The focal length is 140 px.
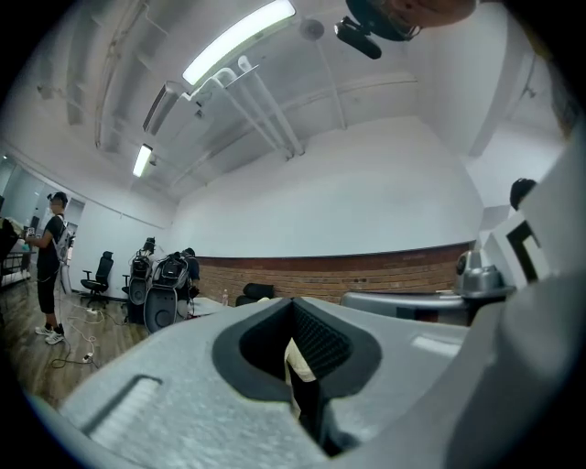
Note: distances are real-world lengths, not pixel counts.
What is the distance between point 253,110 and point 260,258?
1980 millimetres

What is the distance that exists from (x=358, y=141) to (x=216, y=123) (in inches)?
81.39

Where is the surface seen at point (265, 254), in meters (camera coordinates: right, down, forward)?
(-0.316, 0.253, 1.552)

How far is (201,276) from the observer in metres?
2.218

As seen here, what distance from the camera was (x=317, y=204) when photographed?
143.9 centimetres

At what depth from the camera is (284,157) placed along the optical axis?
5.974ft

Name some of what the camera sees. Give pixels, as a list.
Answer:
- clothing (299, 361)

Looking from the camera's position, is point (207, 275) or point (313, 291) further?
point (207, 275)

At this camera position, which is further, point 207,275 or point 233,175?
point 233,175

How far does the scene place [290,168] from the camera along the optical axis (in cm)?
177.3

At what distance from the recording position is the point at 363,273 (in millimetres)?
1163

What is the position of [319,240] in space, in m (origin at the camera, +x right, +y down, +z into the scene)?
(0.248, 0.080, 1.324)

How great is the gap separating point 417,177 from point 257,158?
90.18 inches

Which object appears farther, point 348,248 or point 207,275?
point 207,275

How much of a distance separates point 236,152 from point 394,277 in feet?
9.149

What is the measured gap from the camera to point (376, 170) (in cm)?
124.3

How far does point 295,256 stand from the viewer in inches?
54.70

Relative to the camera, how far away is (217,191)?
248.9 centimetres
